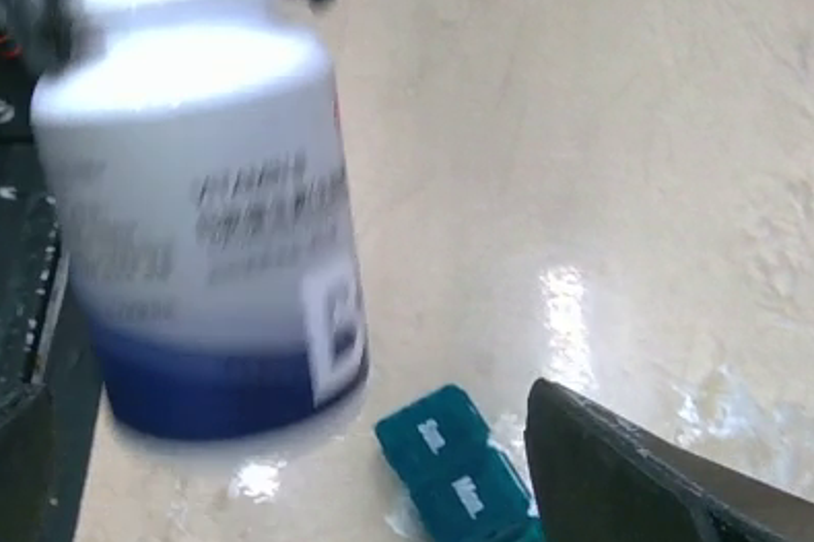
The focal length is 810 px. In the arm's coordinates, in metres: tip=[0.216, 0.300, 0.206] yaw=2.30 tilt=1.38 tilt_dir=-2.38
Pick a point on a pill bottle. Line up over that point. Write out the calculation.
Pill bottle: at (188, 134)
Spot straight below the gripper: (286, 400)
Error right in the image ≈ -0.005 m
Error up in the image ≈ 0.017 m
Image right, in the arm's axes = (cos(yaw), sin(yaw)) = (cos(2.30), sin(2.30)) = (-0.666, 0.746)
Image up, in the arm's axes = (-sin(yaw), cos(yaw)) = (-0.746, -0.666)
Move = error right * image right + error up * image up = -0.005 * (-0.666, 0.746) + 0.017 * (-0.746, -0.666) = (-0.009, -0.015) m
New position = tip + move = (0.216, 0.300) + (-0.009, -0.015) = (0.207, 0.285) m
Length of the move = sqrt((-0.009)^2 + (-0.015)^2) = 0.017 m
Lined up to begin with (within 0.02 m)? 0.017 < 0.02, so yes
